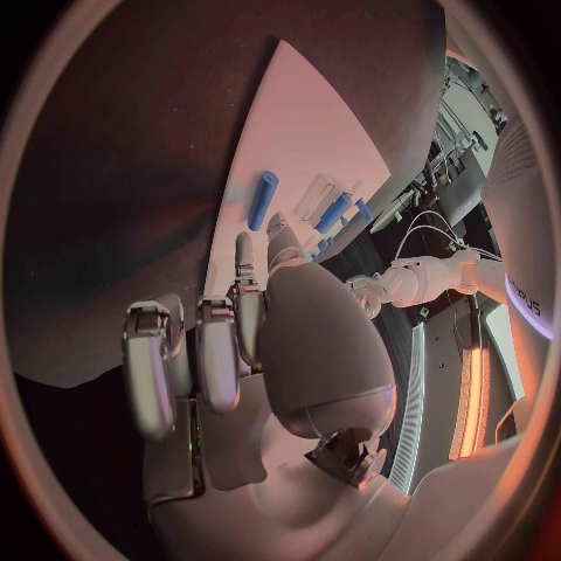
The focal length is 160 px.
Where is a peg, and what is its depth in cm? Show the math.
Location: (262, 199)
Edges: (250, 230), (272, 173)
Size in the image = √((272 − 250)² + (230 − 173)²) = 61 px
Physical size ≈ 4.9 cm
Depth = focal length × physical size ÷ size in the image = 160 × 4.9 ÷ 61 = 12.9 cm
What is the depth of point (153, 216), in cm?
8.9
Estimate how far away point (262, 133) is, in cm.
8.9
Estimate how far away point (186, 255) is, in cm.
14.5
